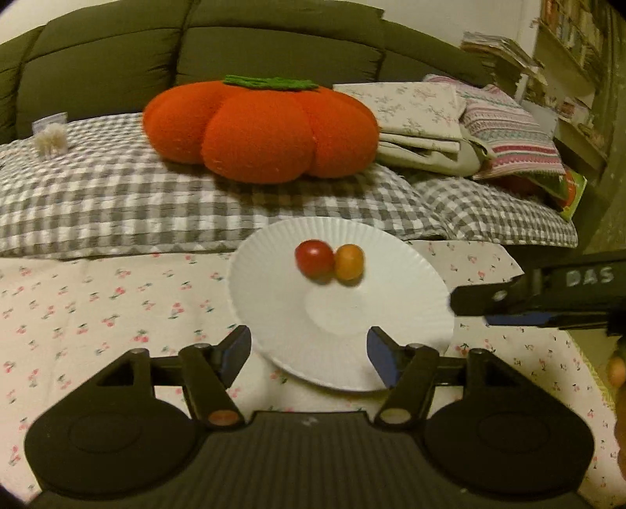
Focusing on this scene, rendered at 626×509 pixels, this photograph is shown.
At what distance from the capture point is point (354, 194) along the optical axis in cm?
38.9

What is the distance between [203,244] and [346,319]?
17.0cm

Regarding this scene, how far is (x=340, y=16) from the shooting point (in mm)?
627

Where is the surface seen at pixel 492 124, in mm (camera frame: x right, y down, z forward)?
(418, -316, 514)

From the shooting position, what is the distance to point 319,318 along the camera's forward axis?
27.1 centimetres

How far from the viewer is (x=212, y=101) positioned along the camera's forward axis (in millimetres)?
294

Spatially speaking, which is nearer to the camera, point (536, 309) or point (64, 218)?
point (536, 309)

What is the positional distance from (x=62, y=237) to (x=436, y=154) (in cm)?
62.2

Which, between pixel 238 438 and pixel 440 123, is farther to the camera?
pixel 440 123

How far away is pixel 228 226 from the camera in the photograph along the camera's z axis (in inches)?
12.42

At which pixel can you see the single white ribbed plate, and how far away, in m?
(274, 313), 0.246 m

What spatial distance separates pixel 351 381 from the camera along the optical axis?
18.9 cm

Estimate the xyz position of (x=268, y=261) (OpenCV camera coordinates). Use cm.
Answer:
(-4.0, -0.2, 28.2)

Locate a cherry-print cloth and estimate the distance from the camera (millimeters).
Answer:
[98,313], 225 millimeters

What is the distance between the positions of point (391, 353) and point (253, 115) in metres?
0.282

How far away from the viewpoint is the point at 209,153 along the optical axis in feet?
0.934

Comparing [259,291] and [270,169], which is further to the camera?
[270,169]

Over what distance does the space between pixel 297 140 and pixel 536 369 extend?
1.269 feet

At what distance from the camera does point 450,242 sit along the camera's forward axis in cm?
38.4
